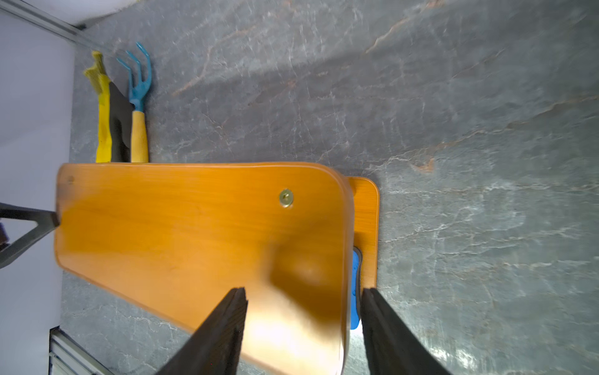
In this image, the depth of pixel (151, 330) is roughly 14.7 inches.
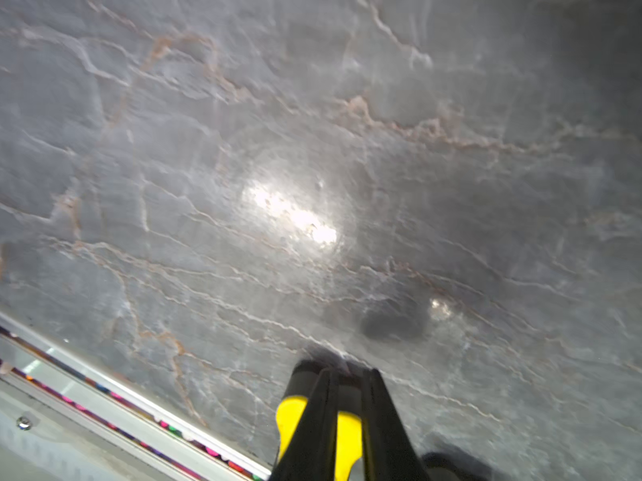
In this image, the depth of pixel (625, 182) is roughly 2.7 inches.
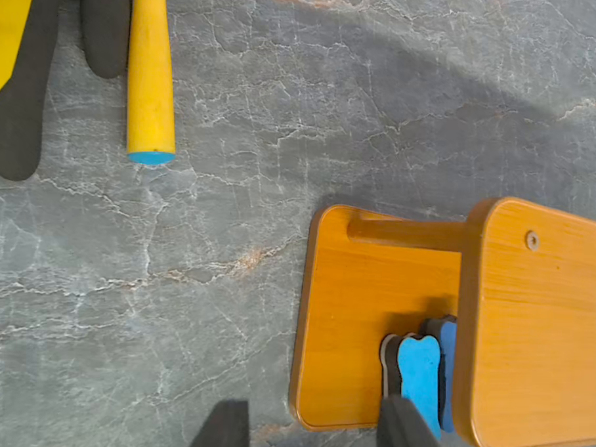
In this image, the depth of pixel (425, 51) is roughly 13.9 inches.
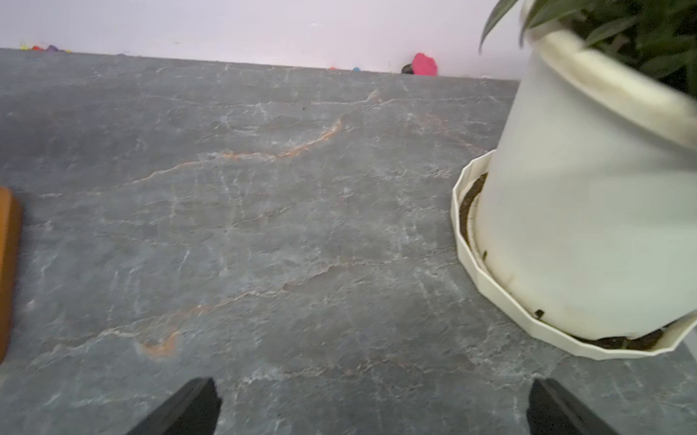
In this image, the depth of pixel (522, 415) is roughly 6.6 inches.
